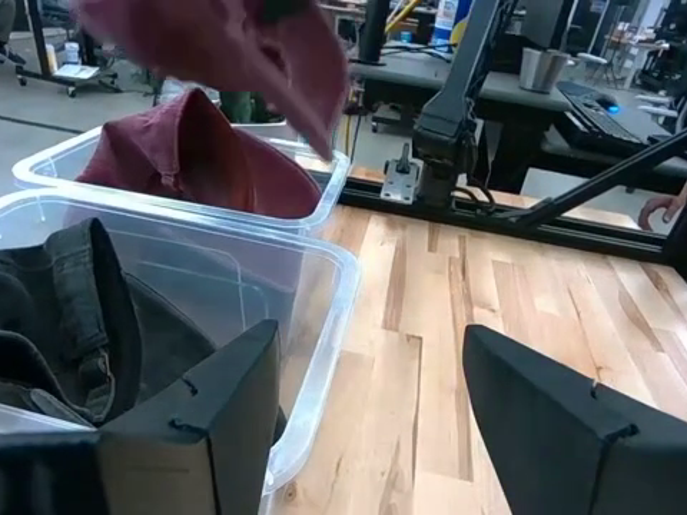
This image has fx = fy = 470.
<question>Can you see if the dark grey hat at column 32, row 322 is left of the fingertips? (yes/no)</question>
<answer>yes</answer>
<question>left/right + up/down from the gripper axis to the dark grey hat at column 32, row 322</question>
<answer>left 21.3 centimeters; down 8.7 centimeters</answer>
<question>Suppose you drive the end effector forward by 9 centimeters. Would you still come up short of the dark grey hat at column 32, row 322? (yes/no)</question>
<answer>yes</answer>
